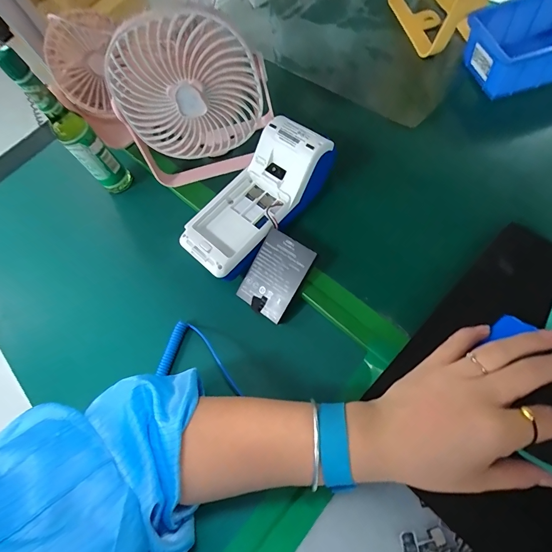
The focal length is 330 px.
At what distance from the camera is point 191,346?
36.4cm

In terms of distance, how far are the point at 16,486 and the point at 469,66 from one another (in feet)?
1.958

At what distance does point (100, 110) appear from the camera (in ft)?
1.433

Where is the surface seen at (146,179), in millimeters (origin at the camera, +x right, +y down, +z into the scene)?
(-188, -141, 485)

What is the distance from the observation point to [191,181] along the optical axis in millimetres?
439

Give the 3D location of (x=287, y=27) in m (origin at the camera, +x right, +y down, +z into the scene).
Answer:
(0.017, -0.393, 0.529)

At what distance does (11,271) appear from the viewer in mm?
670

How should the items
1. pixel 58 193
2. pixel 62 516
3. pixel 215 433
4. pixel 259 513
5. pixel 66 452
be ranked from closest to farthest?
pixel 62 516
pixel 66 452
pixel 215 433
pixel 259 513
pixel 58 193

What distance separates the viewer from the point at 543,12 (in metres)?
0.403

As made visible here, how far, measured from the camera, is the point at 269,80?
40.2 cm

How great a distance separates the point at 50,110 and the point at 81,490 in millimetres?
377

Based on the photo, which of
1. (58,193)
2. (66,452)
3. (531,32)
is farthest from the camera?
(58,193)

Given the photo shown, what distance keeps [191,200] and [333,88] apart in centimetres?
25.7

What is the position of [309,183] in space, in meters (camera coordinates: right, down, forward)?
(0.036, -0.099, 0.360)

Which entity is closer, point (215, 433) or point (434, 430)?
point (434, 430)

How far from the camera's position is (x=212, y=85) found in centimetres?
34.6

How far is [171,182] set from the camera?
1.455 feet

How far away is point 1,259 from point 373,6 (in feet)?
2.578

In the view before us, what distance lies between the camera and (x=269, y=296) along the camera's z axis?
354 mm

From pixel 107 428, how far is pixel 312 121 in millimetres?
425

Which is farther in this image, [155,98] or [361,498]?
[155,98]

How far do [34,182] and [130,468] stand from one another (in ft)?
1.567

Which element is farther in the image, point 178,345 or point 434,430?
point 178,345
